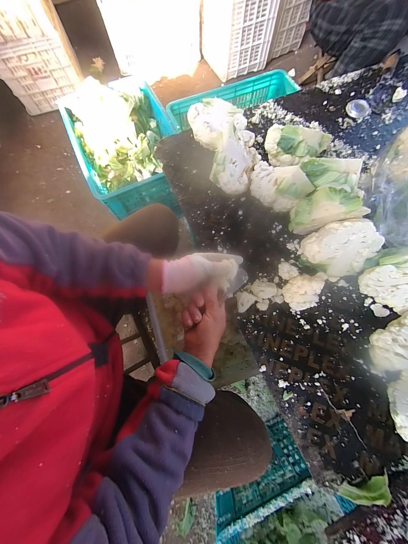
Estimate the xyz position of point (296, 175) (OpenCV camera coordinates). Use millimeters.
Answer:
(190, -197, 387)

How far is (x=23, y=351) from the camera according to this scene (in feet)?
0.485

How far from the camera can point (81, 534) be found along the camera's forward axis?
0.529 feet

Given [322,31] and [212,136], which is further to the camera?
[322,31]

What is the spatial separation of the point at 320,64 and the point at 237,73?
17.73 inches

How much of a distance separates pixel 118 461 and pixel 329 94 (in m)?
1.034

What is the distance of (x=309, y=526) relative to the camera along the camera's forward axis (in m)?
0.600

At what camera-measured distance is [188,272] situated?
1.122 feet

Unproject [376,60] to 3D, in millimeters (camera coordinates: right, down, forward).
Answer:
(624, -765, 683)

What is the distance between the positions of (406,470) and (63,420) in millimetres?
582

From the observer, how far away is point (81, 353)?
0.701 ft

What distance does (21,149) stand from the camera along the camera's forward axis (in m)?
1.014

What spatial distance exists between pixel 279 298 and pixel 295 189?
0.238 meters

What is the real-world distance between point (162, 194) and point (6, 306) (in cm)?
64.3

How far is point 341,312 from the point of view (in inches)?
16.56

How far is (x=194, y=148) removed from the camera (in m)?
0.554

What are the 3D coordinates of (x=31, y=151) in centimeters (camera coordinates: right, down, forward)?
(-92.5, -64.7, 101.3)

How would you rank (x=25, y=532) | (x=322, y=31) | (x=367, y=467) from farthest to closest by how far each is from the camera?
(x=322, y=31) > (x=367, y=467) > (x=25, y=532)

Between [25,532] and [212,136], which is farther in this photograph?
[212,136]

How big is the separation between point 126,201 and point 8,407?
0.675m

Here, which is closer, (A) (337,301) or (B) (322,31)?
(A) (337,301)

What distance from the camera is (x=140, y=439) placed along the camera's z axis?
0.247 m

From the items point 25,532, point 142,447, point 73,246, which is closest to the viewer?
point 25,532
